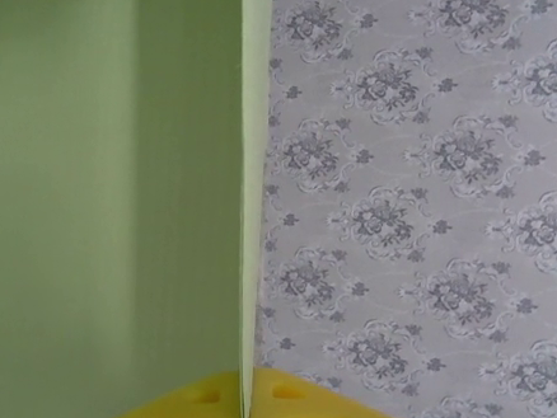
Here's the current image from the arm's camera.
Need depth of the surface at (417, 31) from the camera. 42.1 cm
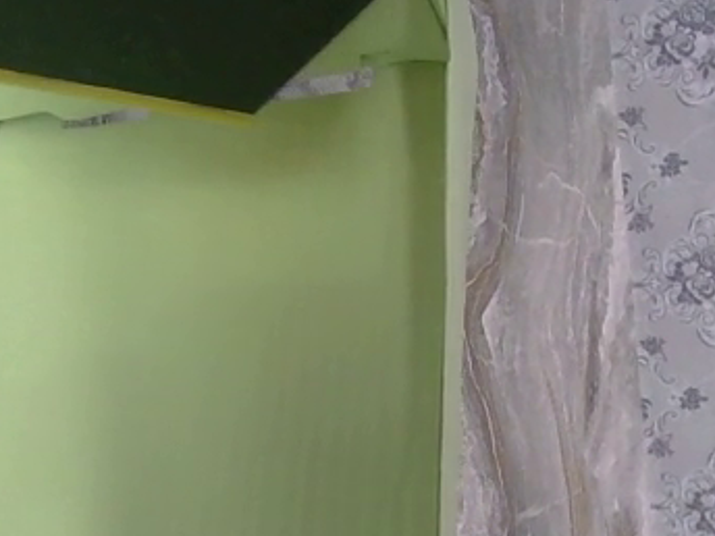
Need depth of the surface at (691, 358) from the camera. 38.6 cm
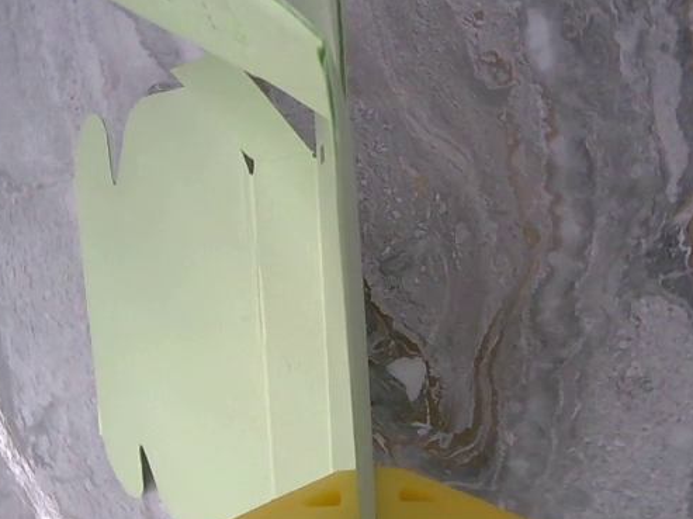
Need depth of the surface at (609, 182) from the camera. 26.0 cm
